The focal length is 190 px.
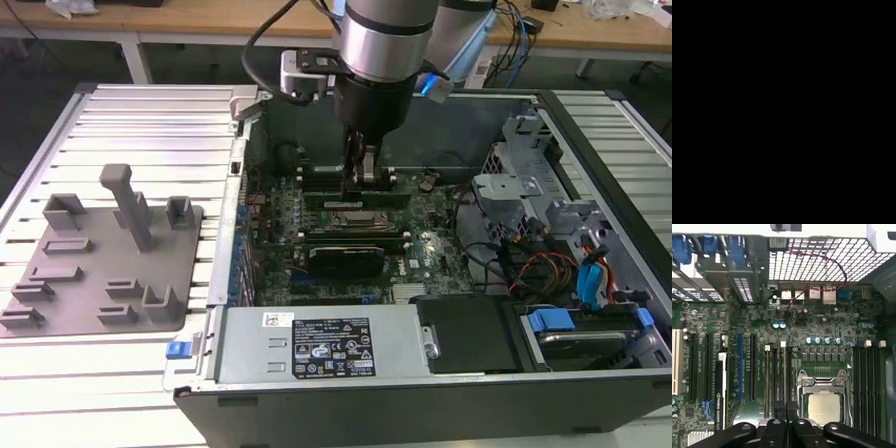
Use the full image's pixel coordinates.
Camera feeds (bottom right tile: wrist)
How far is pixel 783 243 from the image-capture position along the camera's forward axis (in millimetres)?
126

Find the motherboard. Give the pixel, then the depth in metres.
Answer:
(821,324), 0.265 metres

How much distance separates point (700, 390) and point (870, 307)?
0.878 ft

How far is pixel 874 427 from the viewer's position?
0.26 metres

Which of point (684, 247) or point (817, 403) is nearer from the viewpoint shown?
point (684, 247)

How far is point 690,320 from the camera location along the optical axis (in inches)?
9.81

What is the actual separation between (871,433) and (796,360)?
146mm

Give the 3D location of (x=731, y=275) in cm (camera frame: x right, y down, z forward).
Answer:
(-4.5, -5.2, 15.6)

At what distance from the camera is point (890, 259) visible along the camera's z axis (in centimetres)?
17.8

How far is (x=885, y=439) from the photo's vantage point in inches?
10.25

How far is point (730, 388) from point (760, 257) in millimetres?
132

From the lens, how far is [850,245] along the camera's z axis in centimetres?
15.0

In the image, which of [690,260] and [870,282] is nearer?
[690,260]

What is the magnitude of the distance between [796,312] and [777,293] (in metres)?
0.04

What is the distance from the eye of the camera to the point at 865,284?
9.56 inches

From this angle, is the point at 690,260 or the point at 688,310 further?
the point at 688,310

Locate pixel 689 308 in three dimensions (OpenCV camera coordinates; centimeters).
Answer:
(-13.3, -3.8, 25.0)

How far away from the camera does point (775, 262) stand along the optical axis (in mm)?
178
